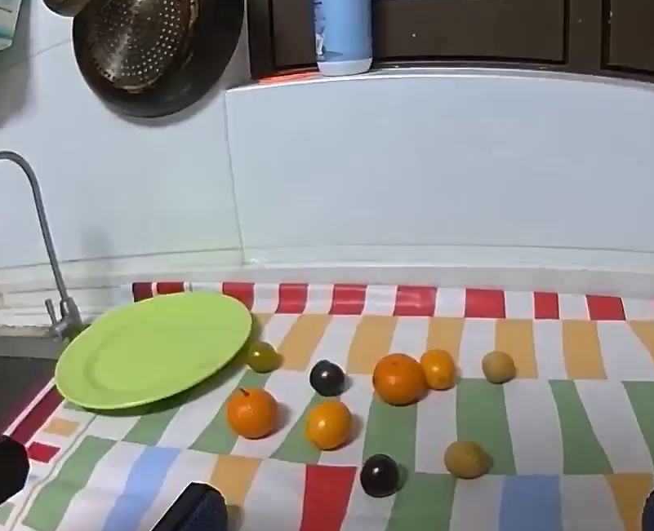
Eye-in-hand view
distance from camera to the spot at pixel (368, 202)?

The depth is 55 centimeters.

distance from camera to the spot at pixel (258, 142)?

The depth is 55 centimeters.

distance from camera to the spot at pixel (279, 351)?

The depth is 49 centimeters.

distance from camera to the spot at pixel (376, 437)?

The depth is 36 centimeters.

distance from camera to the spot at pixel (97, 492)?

The depth is 33 centimeters.

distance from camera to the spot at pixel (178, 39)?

The depth is 48 centimeters.

